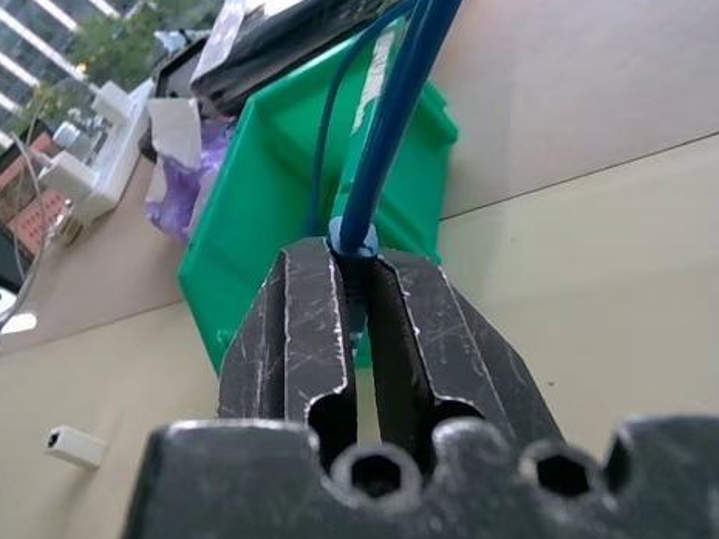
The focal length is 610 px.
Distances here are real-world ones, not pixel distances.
1. What is the direct line distance between point 562,284 and point 546,413?
200mm.
2. From where the camera is, is point 211,286 the more distant one compared to point 391,104?
Yes.
3. How far away from the viewer does point 562,284 sit?
256mm.
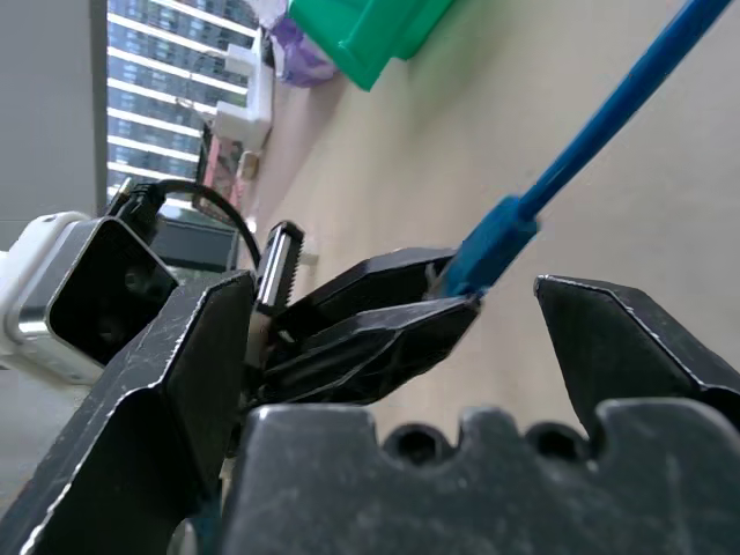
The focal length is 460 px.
4. What is the direct line distance between point 93,285 and point 597,125?
138mm.
5. From where the camera is, is point 579,377 the more distant one compared to point 406,193?
No.
6. How far away from the viewer does point 162,362 sit?
62mm.
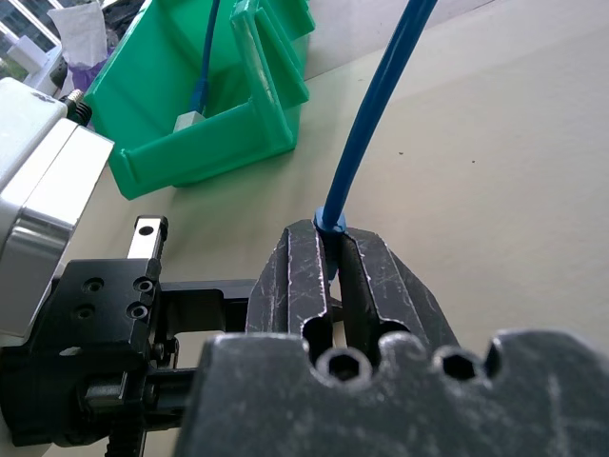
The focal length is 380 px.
7. What is the direct line distance between point 555,303 and point 534,89?
100mm.
8. From where the camera is, is point 381,73 the more distant one compared to point 238,215?
No.
9. How far away from the viewer does point 470,101 sit?
179mm.
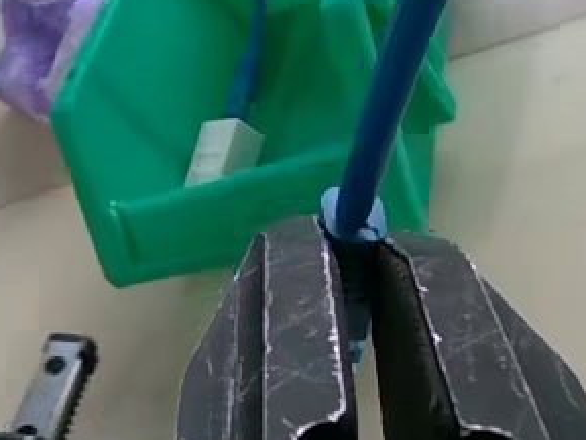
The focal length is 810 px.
10. What is the direct line distance between point 572,51 and point 458,430?
224mm.
11. From where the camera is, is point 528,231 the more distant one compared to point 157,37?
No.
12. How far away from the viewer does point 572,51 sit?
262mm.
